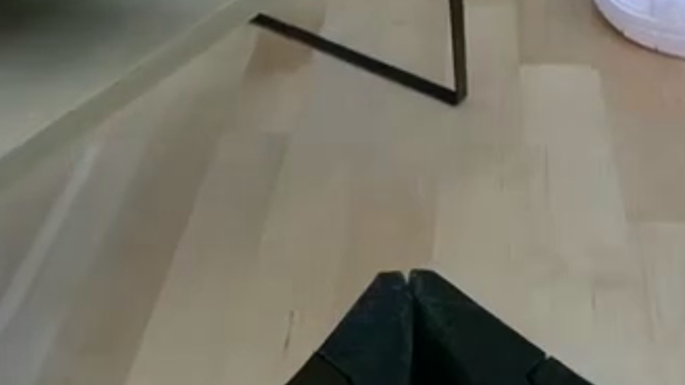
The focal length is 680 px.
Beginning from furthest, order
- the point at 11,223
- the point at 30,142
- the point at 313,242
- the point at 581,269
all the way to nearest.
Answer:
the point at 11,223 → the point at 313,242 → the point at 581,269 → the point at 30,142

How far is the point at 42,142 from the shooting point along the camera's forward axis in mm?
226

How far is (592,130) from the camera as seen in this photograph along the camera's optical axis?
1.314 ft

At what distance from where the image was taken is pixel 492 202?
0.369 m

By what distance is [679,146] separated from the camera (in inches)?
14.83

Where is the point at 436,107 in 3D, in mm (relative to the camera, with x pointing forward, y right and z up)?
(450, 62, 57)

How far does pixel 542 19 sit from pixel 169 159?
11.44 inches

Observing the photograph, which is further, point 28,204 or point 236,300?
point 28,204

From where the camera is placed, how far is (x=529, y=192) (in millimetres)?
367

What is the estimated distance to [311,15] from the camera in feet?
1.831

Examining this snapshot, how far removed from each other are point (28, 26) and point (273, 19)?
30.3cm

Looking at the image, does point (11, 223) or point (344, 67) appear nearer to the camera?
point (11, 223)

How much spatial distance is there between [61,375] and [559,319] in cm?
24.1

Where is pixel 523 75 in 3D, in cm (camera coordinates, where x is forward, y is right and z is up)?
(46.0, 12.3, 7.9)

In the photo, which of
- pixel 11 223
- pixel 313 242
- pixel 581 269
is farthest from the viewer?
pixel 11 223

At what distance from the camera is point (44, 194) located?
44.9 centimetres

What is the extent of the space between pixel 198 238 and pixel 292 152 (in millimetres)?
86

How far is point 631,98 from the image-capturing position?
1.384ft

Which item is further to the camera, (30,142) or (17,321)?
(17,321)

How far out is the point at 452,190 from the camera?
38.5cm

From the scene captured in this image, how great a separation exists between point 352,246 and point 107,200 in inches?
6.83

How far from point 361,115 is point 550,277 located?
0.183 m

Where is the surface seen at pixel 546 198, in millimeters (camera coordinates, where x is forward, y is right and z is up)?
(362, 109, -3)
